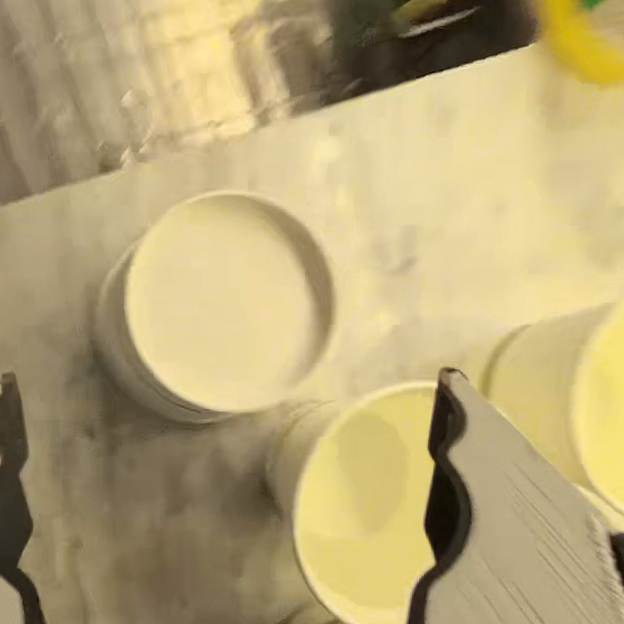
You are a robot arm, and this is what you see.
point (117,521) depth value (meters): 0.288
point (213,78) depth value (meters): 0.497
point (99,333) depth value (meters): 0.278
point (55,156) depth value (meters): 0.460
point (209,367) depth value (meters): 0.185
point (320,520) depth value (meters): 0.220
